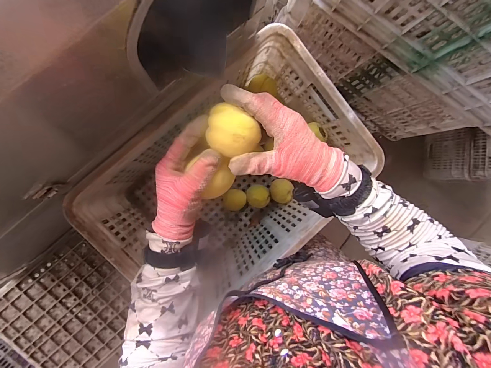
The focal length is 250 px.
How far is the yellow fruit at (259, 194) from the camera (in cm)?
72.2
